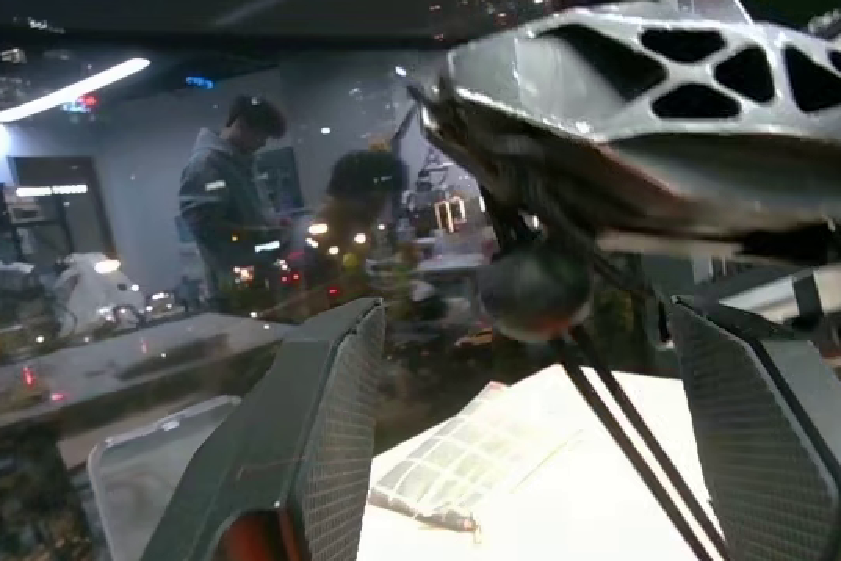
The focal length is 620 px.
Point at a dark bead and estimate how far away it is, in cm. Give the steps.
Position in the image: (531, 289)
Endpoints: (489, 319), (584, 262)
Apparent span = sqrt((584 - 489)**2 + (319 - 262)**2) = 111 px
Physical span ~ 1.7 cm
Distance = focal length * physical span / apparent span = 620 * 1.7 / 111 = 9.5 cm
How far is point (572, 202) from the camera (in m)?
0.084
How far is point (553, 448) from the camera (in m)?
0.610
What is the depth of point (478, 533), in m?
0.505
